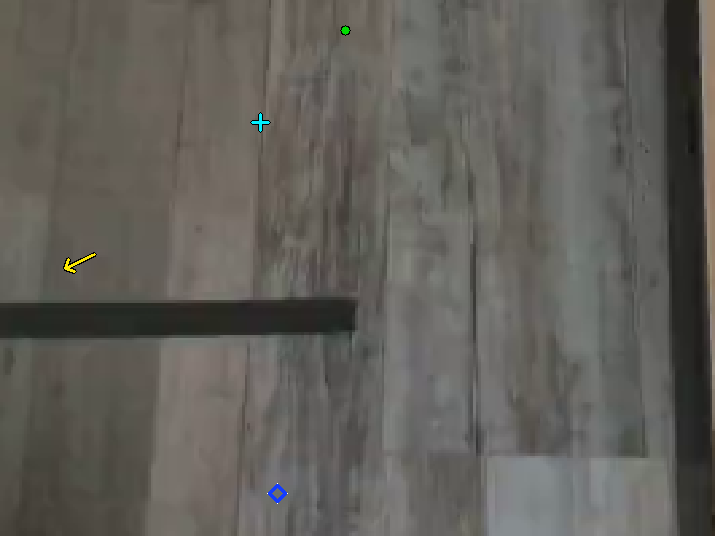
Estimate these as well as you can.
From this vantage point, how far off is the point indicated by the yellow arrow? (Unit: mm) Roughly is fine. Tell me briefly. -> Depth: 567 millimetres.
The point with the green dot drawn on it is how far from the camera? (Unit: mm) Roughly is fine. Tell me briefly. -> Close to 584 millimetres.
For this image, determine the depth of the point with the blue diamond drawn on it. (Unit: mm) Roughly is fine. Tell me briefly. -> It's roughly 541 millimetres from the lens.
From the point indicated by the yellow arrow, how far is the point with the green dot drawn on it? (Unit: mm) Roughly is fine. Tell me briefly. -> Close to 199 millimetres.
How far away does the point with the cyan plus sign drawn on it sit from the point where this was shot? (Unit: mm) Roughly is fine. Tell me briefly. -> That's 575 millimetres.
